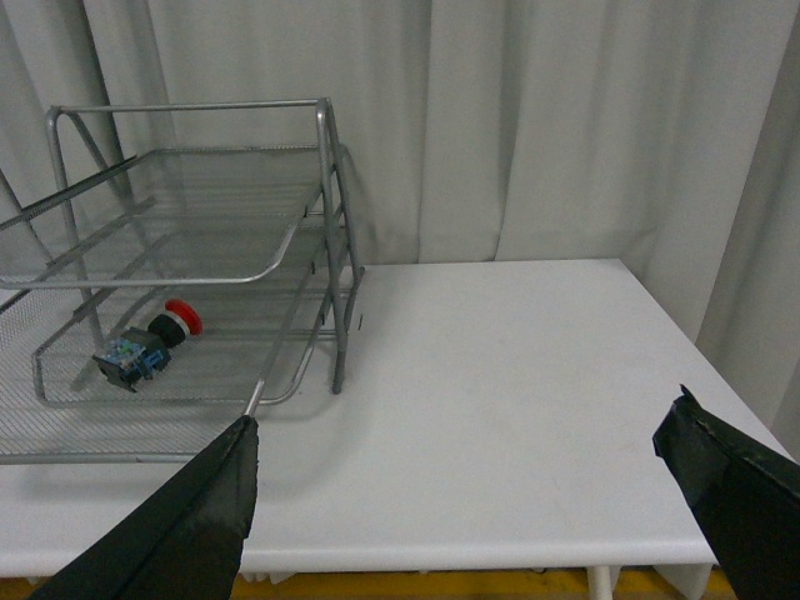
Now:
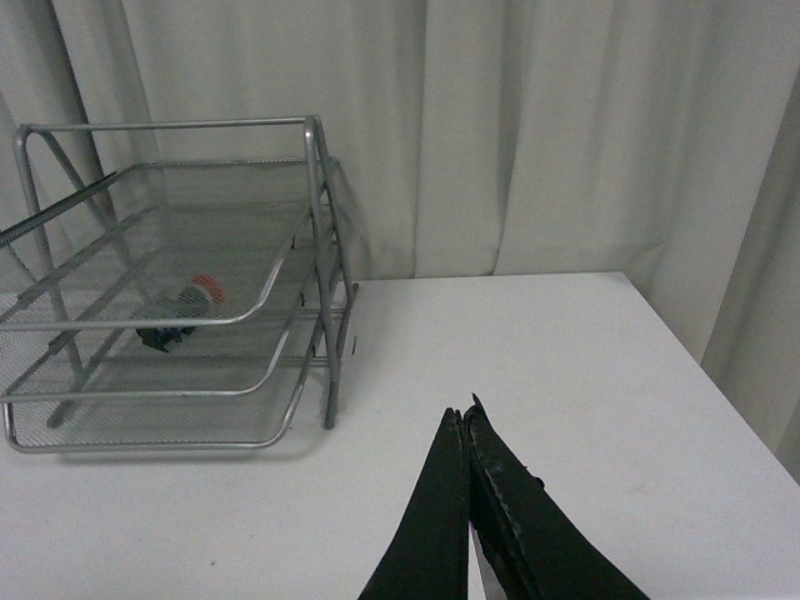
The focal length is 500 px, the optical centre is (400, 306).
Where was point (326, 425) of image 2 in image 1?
[334, 390]
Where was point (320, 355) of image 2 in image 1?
[328, 328]
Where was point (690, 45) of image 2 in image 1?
[681, 38]
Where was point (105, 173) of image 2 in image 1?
[125, 157]
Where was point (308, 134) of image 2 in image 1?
[320, 115]
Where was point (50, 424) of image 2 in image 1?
[74, 387]
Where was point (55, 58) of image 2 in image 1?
[83, 47]
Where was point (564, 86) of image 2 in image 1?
[561, 76]
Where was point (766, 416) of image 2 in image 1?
[758, 398]
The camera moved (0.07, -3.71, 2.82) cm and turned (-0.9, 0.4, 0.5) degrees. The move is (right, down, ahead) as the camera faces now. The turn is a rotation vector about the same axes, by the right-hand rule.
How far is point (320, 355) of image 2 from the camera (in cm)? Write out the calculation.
Same point in image 1: (328, 328)
Lens distortion: small
Without the rotation = (328, 328) rotated by (0.9, -0.4, -0.5) degrees = (325, 321)
Shift in y = 321 - 355 = -34 px
Pixels from centre = 321 - 306 = 15 px
Depth = (focal length × move down - pixels from centre × move ahead) / shift = (500 × (-3.71) - 15 × 2.82) / (-34) = (-1855 - 42.3) / (-34) = -1897.3 / (-34) = 55.8 cm
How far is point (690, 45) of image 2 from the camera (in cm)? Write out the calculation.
Same point in image 1: (681, 38)
Lens distortion: small
Without the rotation = (681, 38) rotated by (0.9, -0.4, -0.5) degrees = (676, 26)
Shift in y = 26 - 45 = -19 px
Pixels from centre = 26 - 306 = -280 px
Depth = (focal length × move down - pixels from centre × move ahead) / shift = (500 × (-3.71) - (-280) × 2.82) / (-19) = (-1855 - (-789.6)) / (-19) = -1065.4 / (-19) = 56.1 cm
